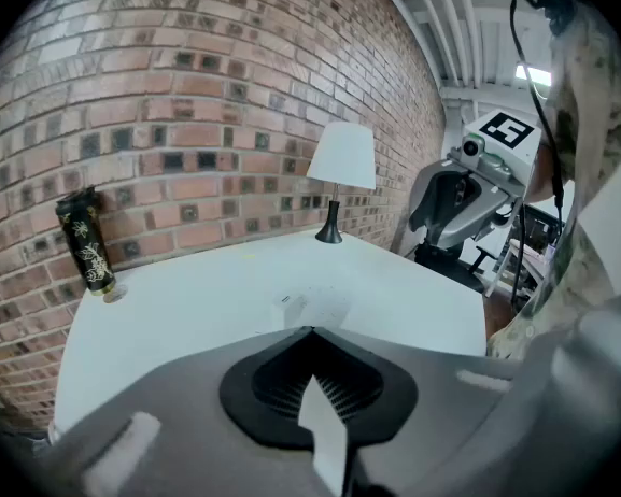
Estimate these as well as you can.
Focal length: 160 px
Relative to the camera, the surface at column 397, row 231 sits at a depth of 1456 millimeters.
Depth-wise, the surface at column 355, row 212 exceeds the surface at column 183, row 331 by 632 millimeters.
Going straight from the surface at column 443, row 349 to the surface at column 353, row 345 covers 245 millimeters.
